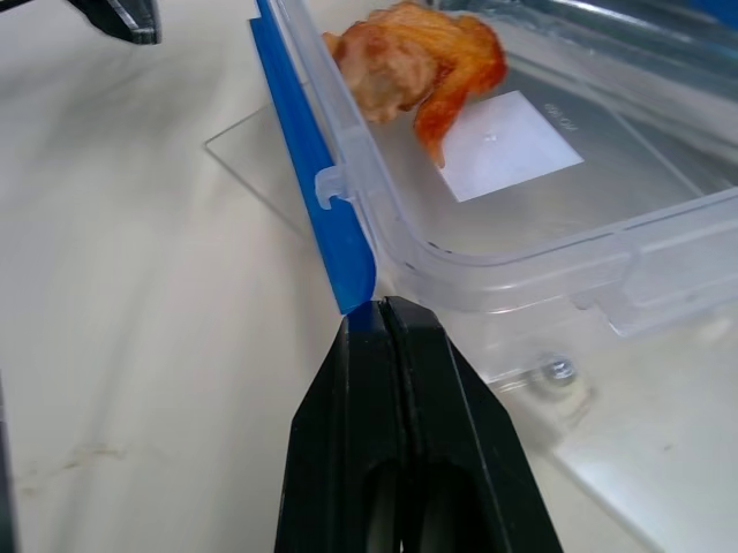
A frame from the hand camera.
[INFO] the surface at 145,467 z distance from camera: 16.3 cm.
[INFO] the surface at 266,274 depth from viewpoint: 20.2 cm.
[INFO] depth of the surface at 484,395: 6.6 cm.
[INFO] sensor-to-surface at 246,274 distance: 20.5 cm.
[INFO] depth of the surface at 223,198: 23.2 cm.
[INFO] range the surface at 366,266 to the surface at 145,467: 12.1 cm.
